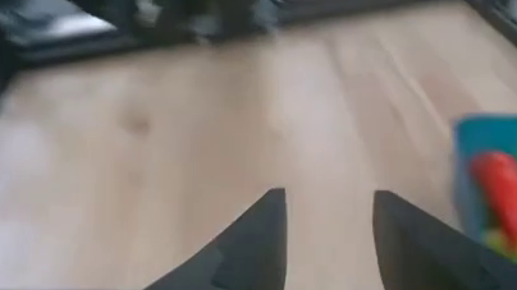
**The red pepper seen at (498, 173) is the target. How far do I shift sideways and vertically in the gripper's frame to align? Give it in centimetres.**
13.9 centimetres to the right, 7.0 centimetres down.

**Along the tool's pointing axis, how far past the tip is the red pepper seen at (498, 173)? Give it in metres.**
Around 0.180 metres.

